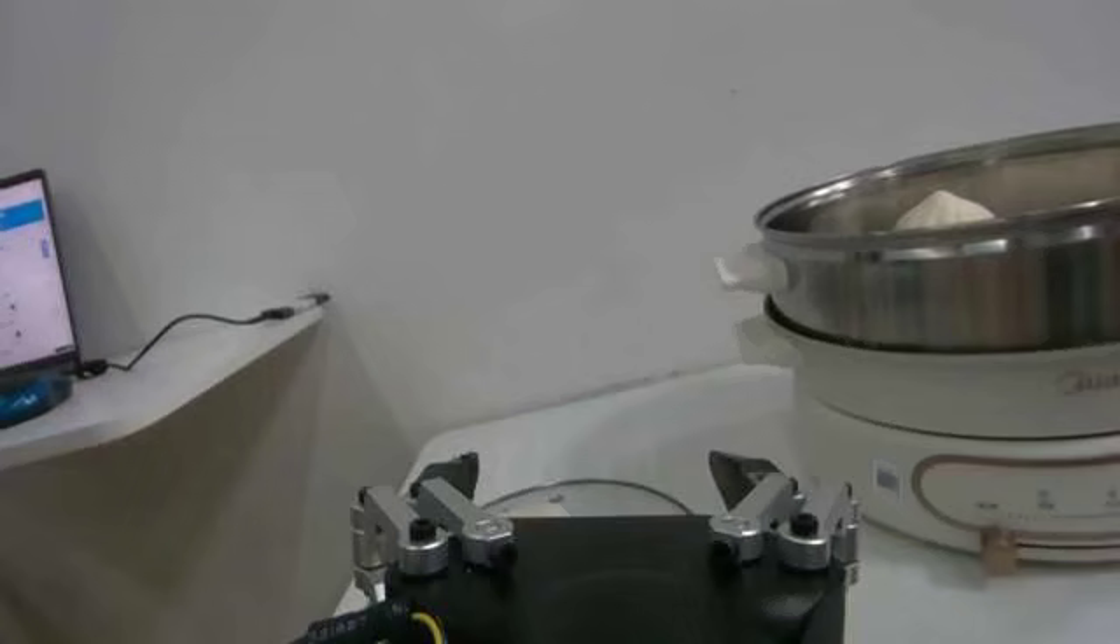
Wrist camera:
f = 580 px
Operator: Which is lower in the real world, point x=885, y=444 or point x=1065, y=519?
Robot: point x=1065, y=519
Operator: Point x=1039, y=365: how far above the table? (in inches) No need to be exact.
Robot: 6
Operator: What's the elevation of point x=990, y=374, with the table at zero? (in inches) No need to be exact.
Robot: 5
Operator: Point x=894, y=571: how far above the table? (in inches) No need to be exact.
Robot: 0
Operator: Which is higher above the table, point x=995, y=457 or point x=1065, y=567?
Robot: point x=995, y=457
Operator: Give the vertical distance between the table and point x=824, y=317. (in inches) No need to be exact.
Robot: 6
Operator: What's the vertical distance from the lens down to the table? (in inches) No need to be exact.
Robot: 12
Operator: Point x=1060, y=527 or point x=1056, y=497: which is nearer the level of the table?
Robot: point x=1060, y=527
